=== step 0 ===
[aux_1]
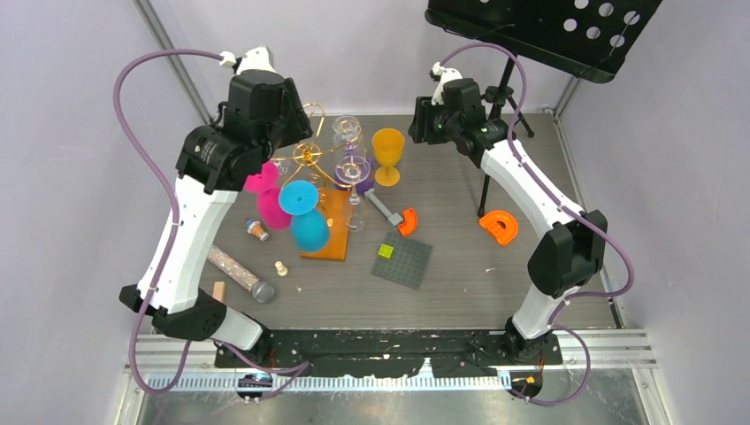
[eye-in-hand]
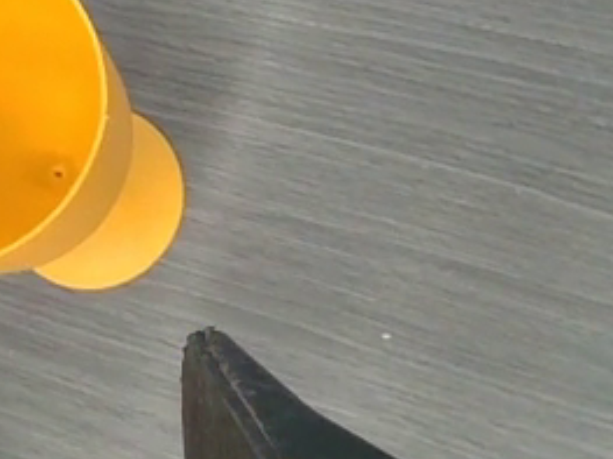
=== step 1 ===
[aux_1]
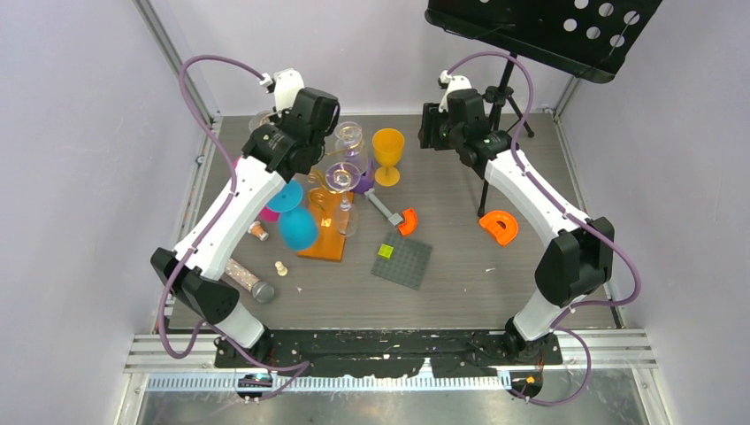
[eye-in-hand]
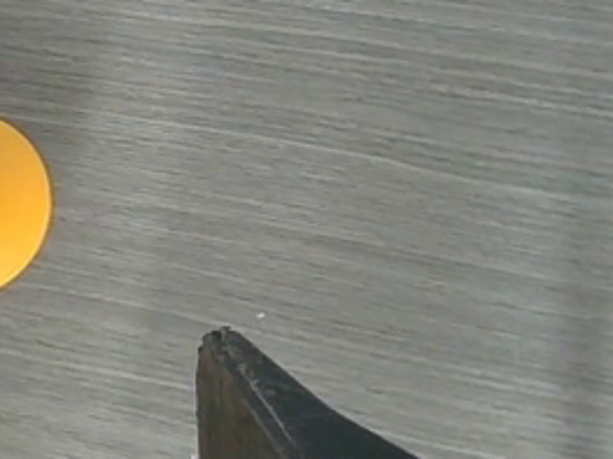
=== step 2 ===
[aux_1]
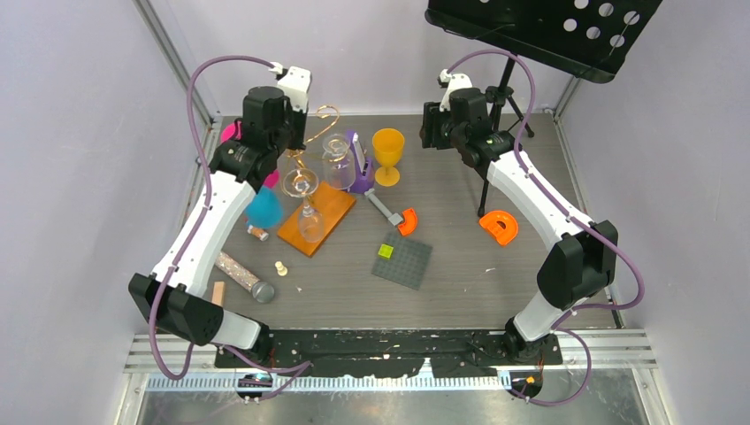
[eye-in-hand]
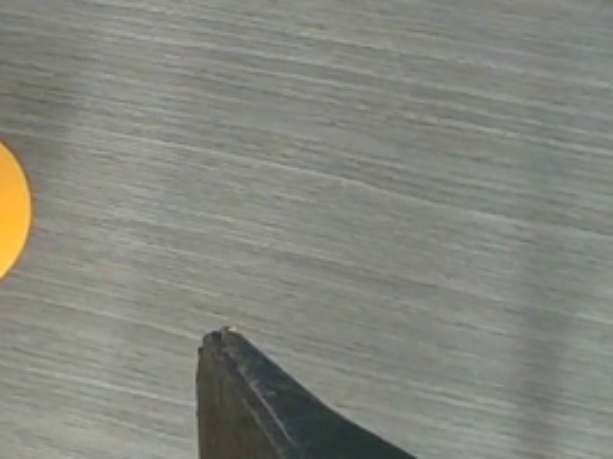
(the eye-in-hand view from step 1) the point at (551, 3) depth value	16.1 in
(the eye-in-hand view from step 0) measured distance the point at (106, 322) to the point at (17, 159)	3.4 in
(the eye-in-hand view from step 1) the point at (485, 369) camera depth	15.1 in
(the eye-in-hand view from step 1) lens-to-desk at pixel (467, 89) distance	15.8 in
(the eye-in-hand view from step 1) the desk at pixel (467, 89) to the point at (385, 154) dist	1.5 in
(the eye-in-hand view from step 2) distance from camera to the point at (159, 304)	15.4 in
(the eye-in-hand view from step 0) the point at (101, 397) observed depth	15.2 in
